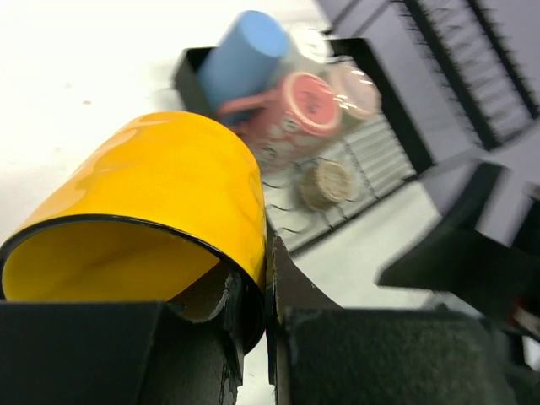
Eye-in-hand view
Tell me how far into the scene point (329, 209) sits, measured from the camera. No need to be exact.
About 19 in.
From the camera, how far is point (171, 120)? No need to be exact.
About 6 in.
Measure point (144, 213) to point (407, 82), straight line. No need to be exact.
It's about 28 in.
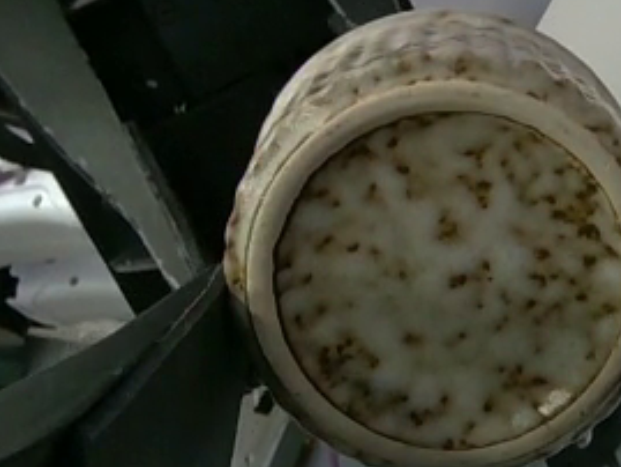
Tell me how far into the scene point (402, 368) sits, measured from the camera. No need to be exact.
About 5 in.
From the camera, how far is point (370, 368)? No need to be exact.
About 5 in.
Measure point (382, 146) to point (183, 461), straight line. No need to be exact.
It's about 2 in.
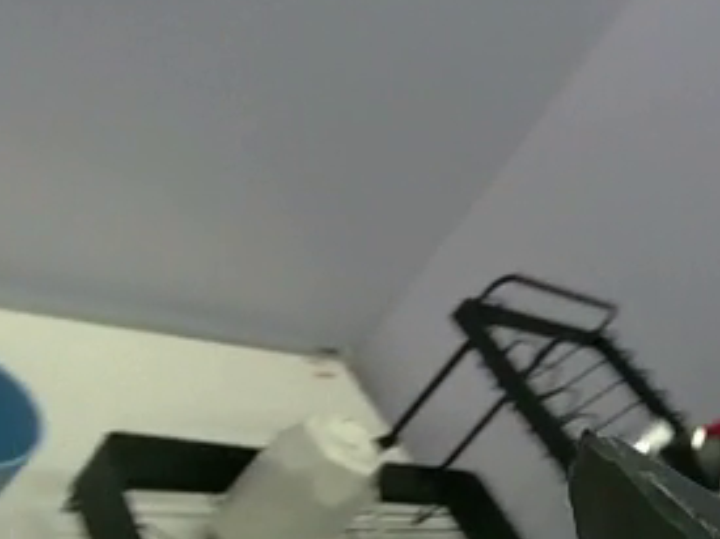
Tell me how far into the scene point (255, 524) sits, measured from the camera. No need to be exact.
About 27 in.
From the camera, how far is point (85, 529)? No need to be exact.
About 25 in.
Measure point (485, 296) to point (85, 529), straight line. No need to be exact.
It's about 12 in.
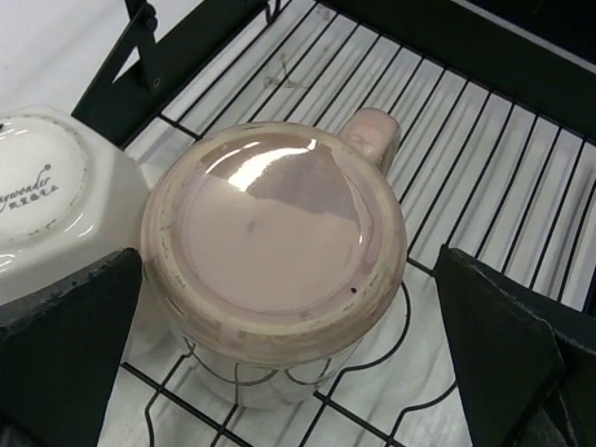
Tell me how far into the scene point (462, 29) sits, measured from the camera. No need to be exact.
About 13 in.
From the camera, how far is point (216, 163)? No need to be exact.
About 6 in.
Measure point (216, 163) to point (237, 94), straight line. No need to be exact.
It's about 7 in.
